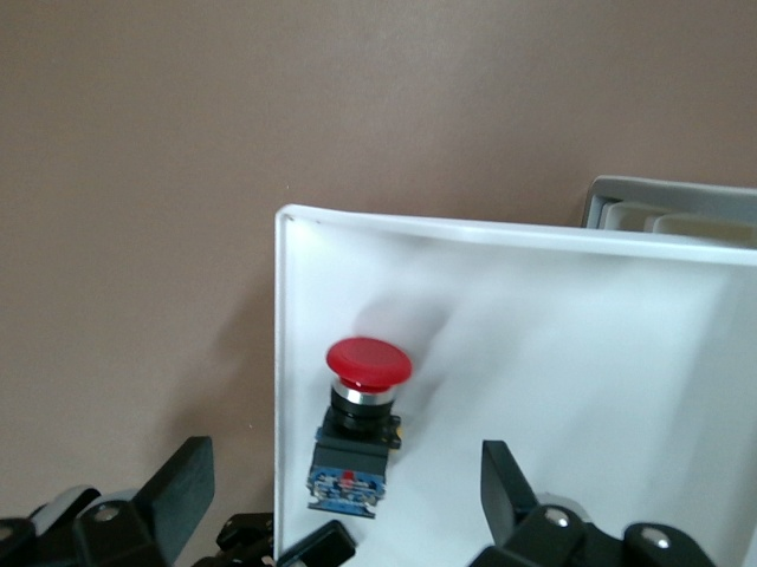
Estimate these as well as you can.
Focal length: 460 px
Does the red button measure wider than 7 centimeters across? no
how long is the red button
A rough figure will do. 4 centimeters
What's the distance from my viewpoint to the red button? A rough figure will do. 21 centimeters
